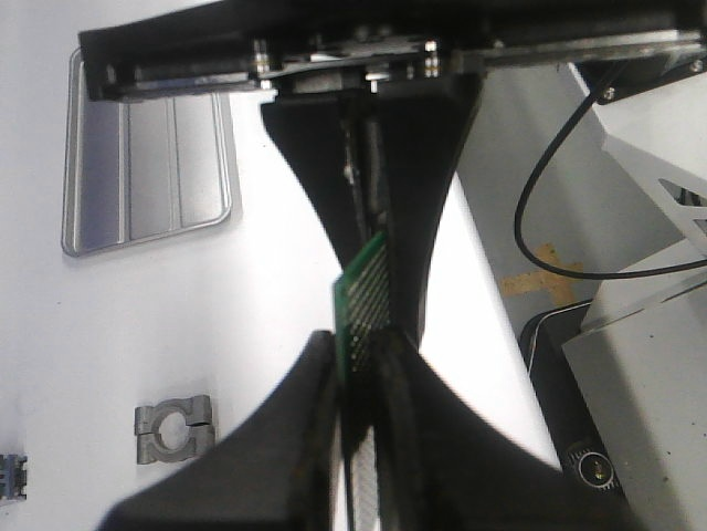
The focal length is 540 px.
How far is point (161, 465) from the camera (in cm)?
36.9
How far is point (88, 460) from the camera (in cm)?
37.8
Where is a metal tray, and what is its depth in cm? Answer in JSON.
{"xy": [150, 165], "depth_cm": 47.5}
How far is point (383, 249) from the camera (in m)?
0.130
